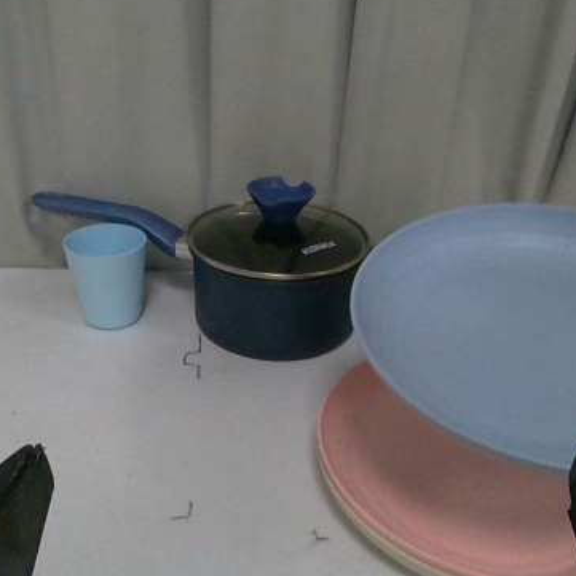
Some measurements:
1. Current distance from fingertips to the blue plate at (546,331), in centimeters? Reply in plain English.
Looks like 35.3cm.
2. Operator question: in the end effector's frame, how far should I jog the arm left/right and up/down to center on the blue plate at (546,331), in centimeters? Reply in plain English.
Move the gripper 18.6cm right and 13.9cm down.
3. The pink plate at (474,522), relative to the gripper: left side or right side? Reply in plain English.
It's right for the pink plate at (474,522).
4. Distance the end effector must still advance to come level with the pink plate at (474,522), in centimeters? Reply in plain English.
Estimated 20.6cm.
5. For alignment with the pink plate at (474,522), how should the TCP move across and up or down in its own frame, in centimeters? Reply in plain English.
It's 14.1cm right and 24.5cm down in the gripper's frame.
